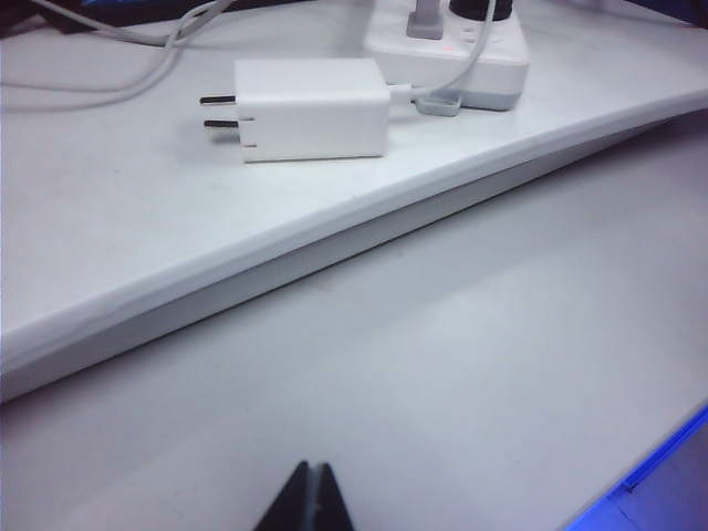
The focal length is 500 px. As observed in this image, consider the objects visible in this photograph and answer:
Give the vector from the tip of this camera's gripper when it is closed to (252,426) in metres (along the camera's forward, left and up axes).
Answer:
(0.095, 0.033, -0.022)

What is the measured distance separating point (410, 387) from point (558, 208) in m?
0.156

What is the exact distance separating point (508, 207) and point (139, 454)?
8.86 inches

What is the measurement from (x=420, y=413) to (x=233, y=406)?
73 mm

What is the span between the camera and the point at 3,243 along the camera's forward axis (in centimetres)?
18.6

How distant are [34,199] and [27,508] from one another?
0.381 ft

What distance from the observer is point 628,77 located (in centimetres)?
31.3

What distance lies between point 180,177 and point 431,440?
0.152m

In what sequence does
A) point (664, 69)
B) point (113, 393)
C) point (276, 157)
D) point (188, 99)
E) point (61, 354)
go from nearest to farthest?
1. point (61, 354)
2. point (113, 393)
3. point (276, 157)
4. point (188, 99)
5. point (664, 69)

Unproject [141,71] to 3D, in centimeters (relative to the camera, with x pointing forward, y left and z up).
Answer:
(29.1, 12.8, 11.3)

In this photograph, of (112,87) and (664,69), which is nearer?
(112,87)

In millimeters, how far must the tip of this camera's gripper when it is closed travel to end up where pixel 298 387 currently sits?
110

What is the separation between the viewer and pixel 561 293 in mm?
248

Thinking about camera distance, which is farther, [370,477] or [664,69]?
[664,69]

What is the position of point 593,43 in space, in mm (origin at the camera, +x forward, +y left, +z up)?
(347, -158, 154)

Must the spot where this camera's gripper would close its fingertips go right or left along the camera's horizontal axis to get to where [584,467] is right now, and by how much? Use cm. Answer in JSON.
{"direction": "right", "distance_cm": 9.1}

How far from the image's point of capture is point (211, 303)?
0.209m

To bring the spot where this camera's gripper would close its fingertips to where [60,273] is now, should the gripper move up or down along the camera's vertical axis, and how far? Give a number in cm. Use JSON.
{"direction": "up", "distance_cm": 3.5}

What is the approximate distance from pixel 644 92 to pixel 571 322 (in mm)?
162

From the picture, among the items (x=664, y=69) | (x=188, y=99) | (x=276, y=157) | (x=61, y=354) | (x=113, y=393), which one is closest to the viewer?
(x=61, y=354)

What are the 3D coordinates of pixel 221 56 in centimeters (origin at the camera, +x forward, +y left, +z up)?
(31.1, 8.7, 12.9)

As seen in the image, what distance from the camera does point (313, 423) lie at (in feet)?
0.632

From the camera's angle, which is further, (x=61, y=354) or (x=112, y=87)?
(x=112, y=87)

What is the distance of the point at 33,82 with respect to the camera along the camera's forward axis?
0.275 metres

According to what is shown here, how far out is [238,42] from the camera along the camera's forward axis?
328mm

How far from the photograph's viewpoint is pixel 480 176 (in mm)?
256

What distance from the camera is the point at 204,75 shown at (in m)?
0.292
